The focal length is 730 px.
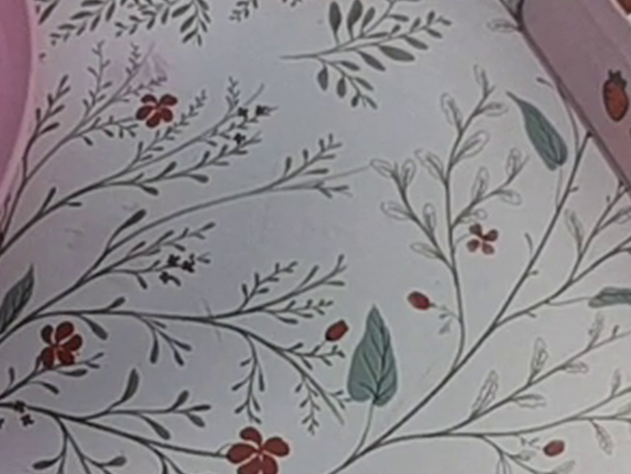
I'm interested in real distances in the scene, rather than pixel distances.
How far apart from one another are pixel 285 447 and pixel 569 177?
146 millimetres

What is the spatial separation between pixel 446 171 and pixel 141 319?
0.12 metres

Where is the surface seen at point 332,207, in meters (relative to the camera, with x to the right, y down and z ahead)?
(0.006, -0.010, 0.259)

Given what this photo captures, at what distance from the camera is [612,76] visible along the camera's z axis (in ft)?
0.81

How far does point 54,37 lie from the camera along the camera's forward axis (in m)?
0.27

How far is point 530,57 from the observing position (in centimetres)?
28.1

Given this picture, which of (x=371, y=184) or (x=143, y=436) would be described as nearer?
(x=143, y=436)

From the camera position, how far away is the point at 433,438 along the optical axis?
24.1 cm

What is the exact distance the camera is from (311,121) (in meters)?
0.27

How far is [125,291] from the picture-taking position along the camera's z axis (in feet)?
0.80

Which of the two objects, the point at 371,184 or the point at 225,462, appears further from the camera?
the point at 371,184

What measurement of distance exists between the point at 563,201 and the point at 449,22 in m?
0.09

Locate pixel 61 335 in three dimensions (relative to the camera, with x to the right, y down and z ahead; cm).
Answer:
(-8.7, 3.3, 24.0)

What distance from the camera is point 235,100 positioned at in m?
0.27

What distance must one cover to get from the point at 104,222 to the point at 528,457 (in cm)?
16.9

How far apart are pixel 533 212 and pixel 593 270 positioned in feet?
0.10

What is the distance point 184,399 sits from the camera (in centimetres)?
23.8

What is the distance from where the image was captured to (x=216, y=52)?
270 mm

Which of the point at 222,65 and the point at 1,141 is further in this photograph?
the point at 222,65

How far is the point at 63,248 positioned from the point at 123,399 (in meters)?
0.06

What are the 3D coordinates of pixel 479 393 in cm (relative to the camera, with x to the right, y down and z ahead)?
(5.6, 5.4, 24.6)
